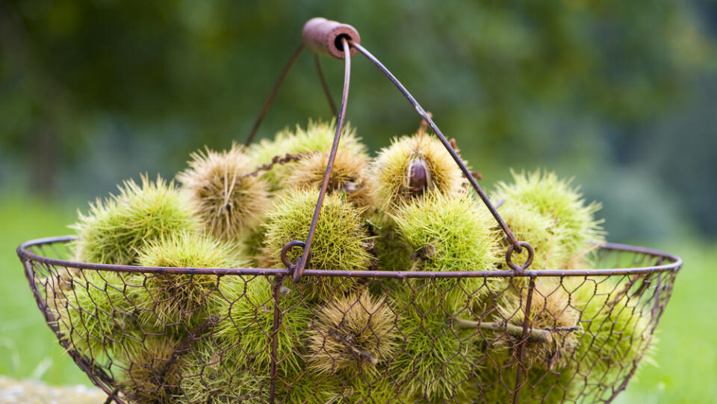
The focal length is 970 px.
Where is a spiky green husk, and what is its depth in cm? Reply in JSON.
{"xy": [131, 221], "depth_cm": 61.0}
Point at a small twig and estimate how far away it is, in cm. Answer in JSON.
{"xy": [506, 328], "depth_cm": 55.9}
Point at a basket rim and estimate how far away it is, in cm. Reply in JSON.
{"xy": [286, 271], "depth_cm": 52.7}
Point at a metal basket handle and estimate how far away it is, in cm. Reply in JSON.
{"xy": [344, 51], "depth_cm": 61.0}
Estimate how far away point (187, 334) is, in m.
0.582
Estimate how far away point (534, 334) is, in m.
0.557
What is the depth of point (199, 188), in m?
0.642
